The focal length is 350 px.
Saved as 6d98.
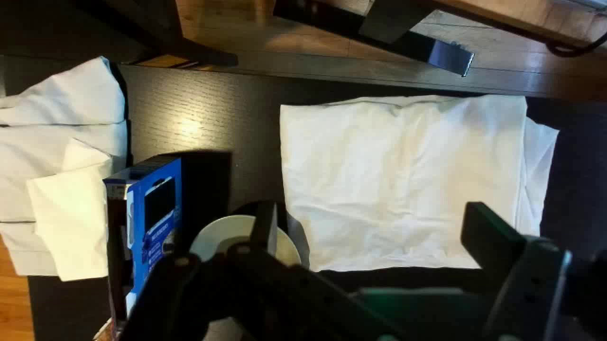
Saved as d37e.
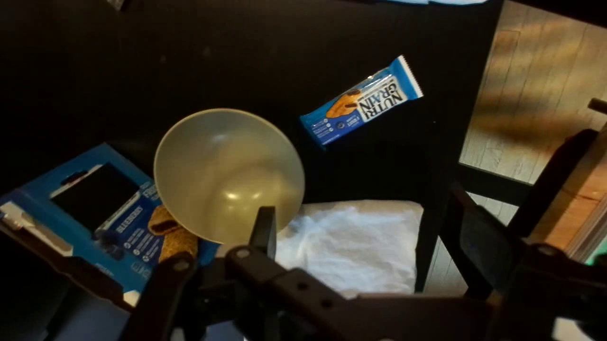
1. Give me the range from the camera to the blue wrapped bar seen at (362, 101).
About 15.4in from the camera.
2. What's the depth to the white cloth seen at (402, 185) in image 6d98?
The white cloth seen at (402, 185) in image 6d98 sits about 19.5in away.
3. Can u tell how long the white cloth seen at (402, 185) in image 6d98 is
Approximately 14.6in.
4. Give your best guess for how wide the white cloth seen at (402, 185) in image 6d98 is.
About 9.7in.
